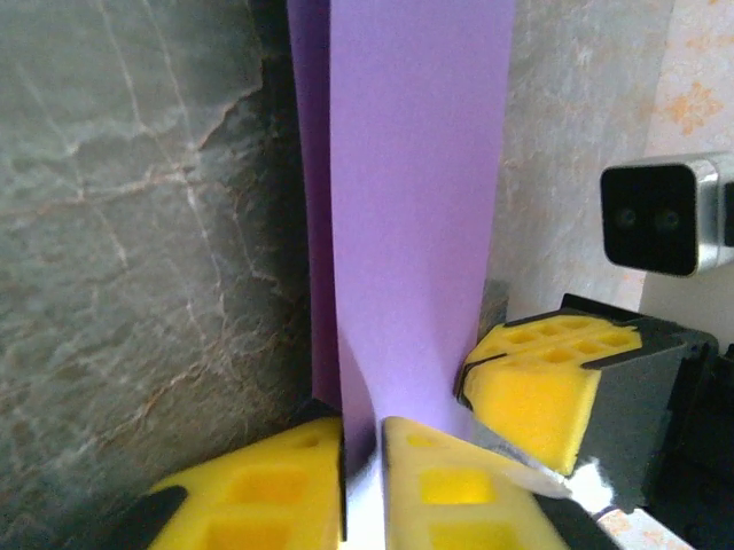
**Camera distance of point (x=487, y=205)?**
141 mm.

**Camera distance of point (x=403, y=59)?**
90 mm.

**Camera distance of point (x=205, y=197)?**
66 mm.

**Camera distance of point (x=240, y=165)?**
70 mm.

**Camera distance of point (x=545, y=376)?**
135 mm.

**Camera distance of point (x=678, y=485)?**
152 mm.

